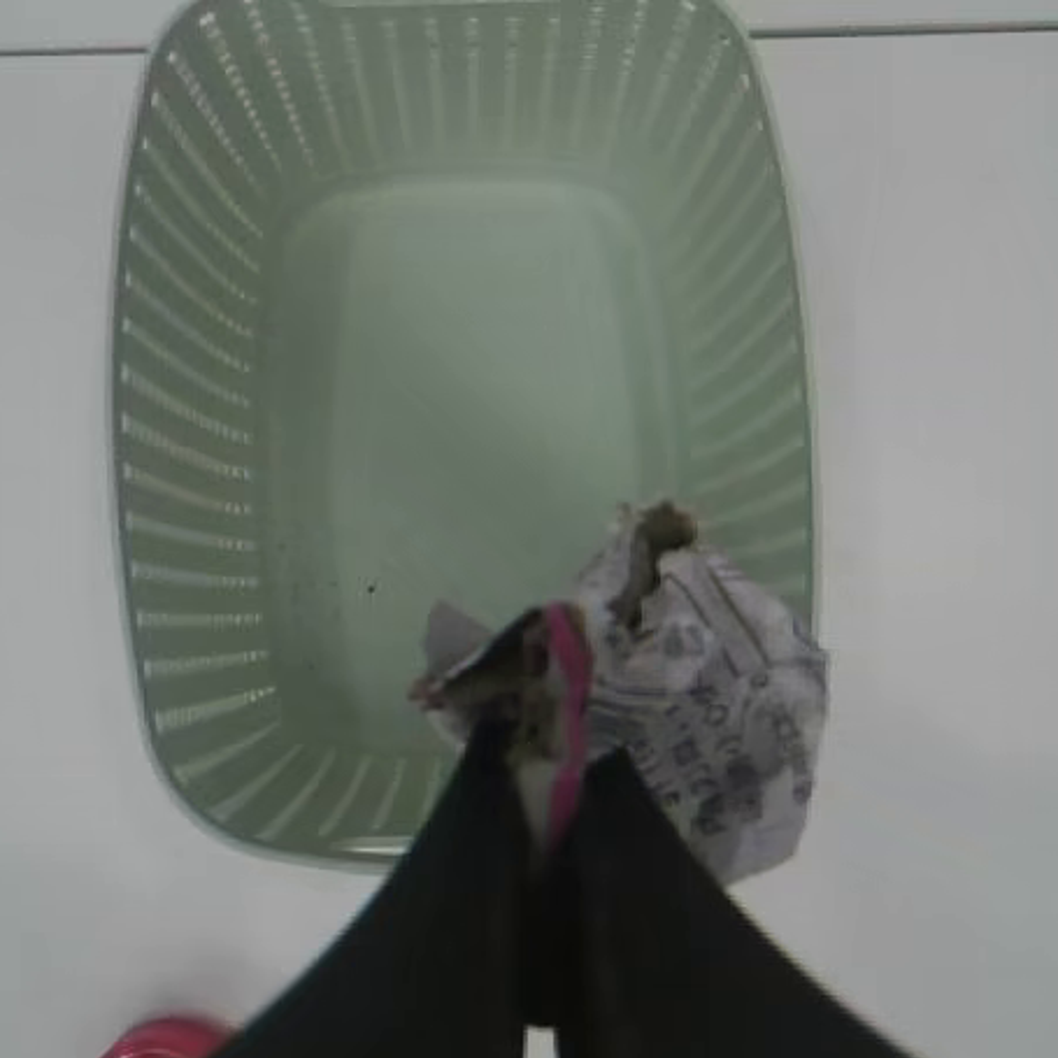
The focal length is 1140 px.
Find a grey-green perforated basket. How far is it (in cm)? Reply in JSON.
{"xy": [456, 256], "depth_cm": 35.5}
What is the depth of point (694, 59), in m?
0.293
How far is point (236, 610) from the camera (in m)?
0.310
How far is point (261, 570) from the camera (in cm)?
33.1
